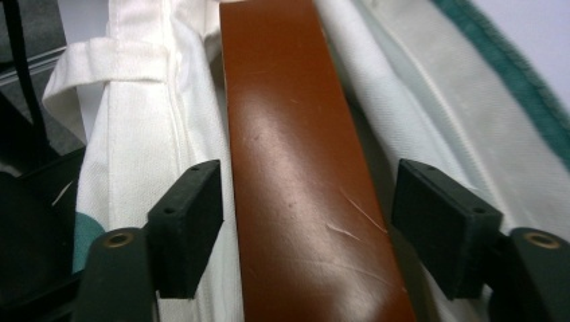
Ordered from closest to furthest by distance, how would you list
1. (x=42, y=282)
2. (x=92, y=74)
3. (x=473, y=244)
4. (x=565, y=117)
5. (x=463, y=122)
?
(x=473, y=244) < (x=565, y=117) < (x=463, y=122) < (x=92, y=74) < (x=42, y=282)

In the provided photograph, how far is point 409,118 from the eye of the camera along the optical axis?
0.111m

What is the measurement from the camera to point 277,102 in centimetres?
11.6

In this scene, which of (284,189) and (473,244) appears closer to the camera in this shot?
(473,244)

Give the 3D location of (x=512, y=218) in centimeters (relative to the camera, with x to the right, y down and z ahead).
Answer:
(8.4, 2.1, 10.7)

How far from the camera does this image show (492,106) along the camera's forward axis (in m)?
0.109

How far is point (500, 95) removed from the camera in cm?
10.7

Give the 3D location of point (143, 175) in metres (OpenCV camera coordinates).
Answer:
(-0.060, 0.006, 0.123)

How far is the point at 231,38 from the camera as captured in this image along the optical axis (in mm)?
124

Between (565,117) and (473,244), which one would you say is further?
(565,117)

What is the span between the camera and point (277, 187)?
4.10 inches

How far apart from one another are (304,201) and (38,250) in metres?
0.231

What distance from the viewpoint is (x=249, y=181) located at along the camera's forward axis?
0.097m

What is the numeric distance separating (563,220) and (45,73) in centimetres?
139.8

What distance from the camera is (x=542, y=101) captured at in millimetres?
98

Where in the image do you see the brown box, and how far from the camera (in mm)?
(303,188), 103 mm

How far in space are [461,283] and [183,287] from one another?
0.213 ft

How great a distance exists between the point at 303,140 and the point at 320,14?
0.235 ft
